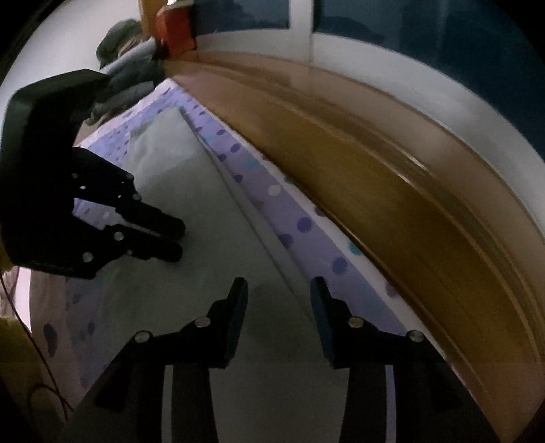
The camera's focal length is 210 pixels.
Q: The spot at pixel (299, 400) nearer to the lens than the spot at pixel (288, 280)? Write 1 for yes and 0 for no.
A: 1
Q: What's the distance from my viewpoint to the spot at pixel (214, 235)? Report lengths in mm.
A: Looks like 181 mm.
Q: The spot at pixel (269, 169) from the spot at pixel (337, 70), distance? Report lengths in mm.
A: It comes to 182 mm.
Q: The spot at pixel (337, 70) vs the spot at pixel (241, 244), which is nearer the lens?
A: The spot at pixel (241, 244) is the nearer one.
